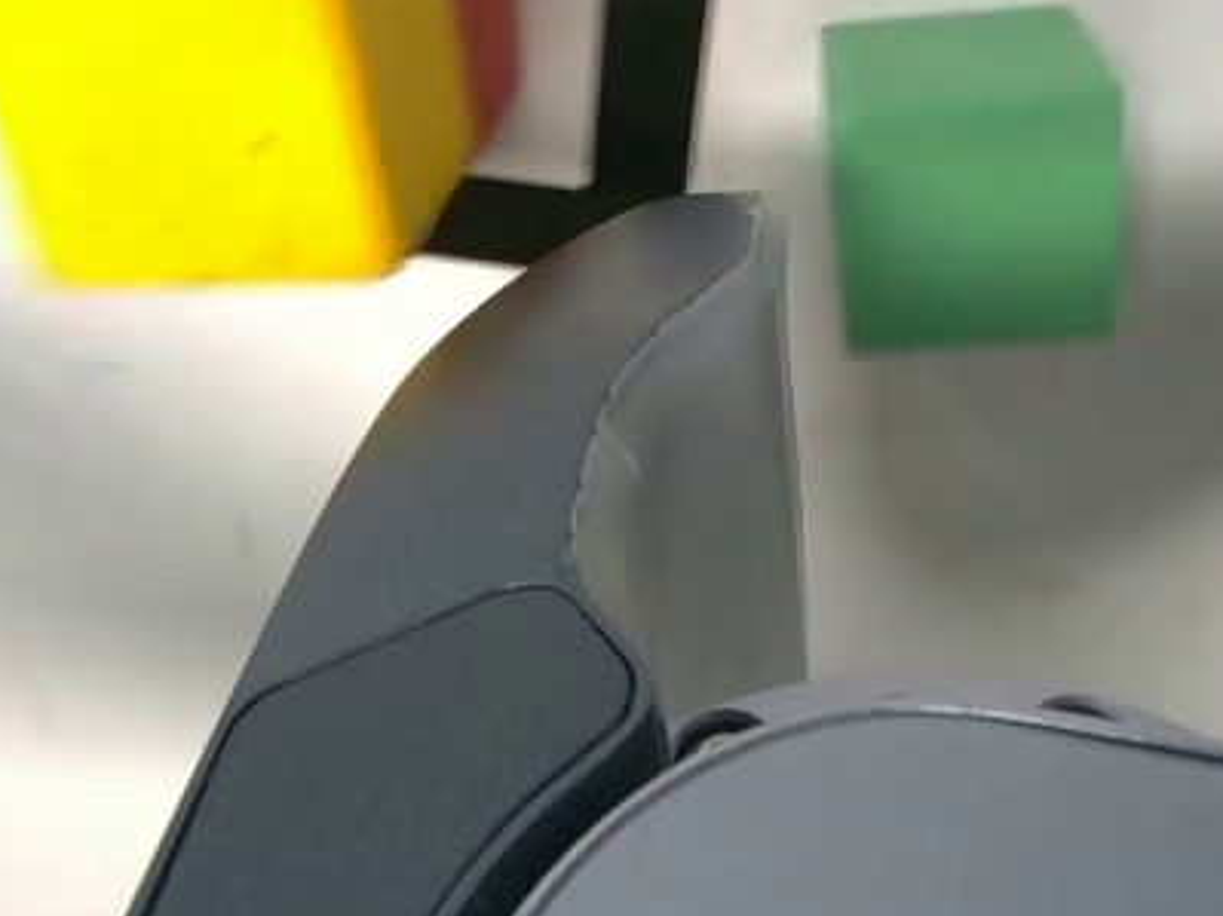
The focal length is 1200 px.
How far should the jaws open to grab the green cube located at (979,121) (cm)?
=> Approximately 3.9 centimetres.
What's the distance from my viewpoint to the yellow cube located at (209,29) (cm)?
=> Approximately 11.5 centimetres.
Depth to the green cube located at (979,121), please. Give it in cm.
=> Approximately 15.9 centimetres.
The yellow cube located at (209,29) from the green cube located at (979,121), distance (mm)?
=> Approximately 93 millimetres.
